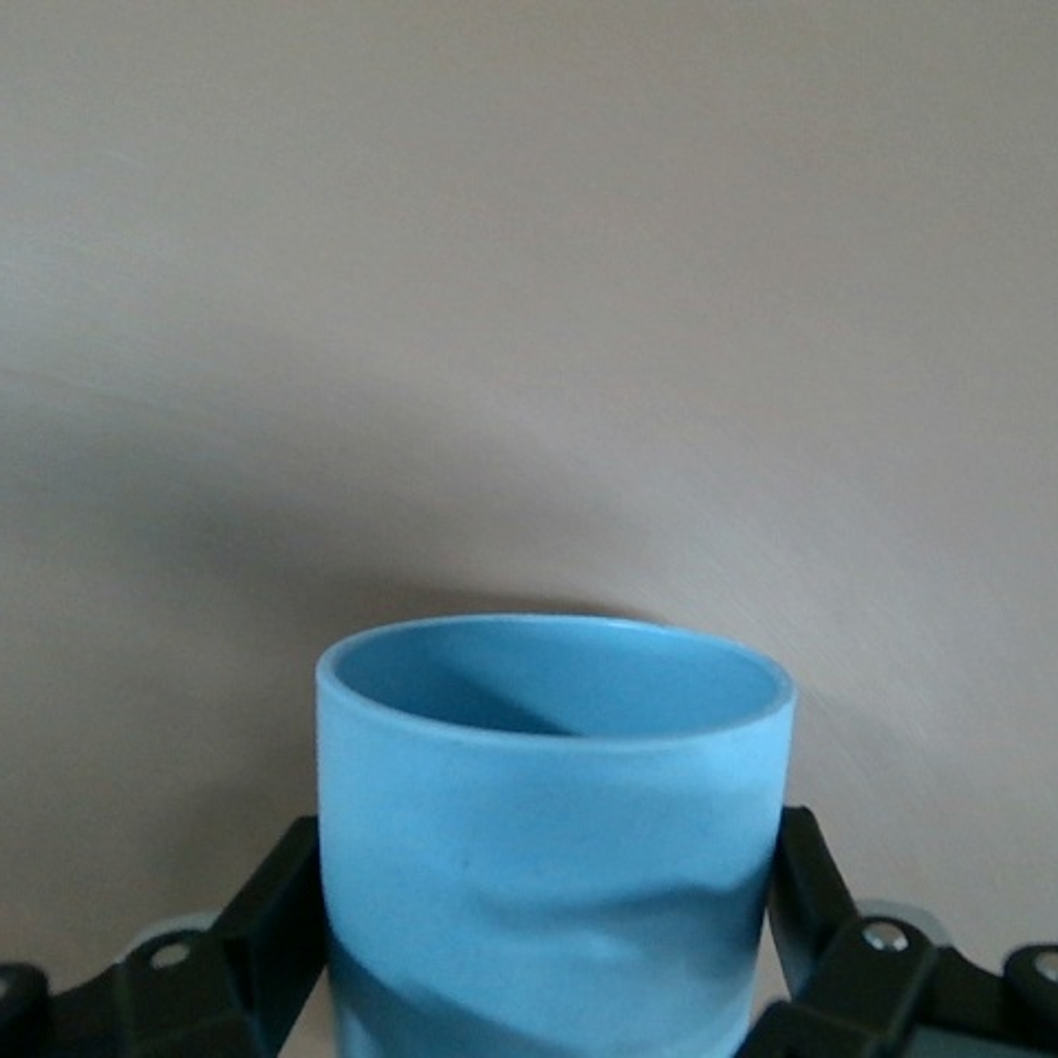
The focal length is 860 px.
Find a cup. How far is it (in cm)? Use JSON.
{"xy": [549, 792], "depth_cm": 11.1}
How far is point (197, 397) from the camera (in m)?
0.200
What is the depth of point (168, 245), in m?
0.201
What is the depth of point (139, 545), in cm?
19.8
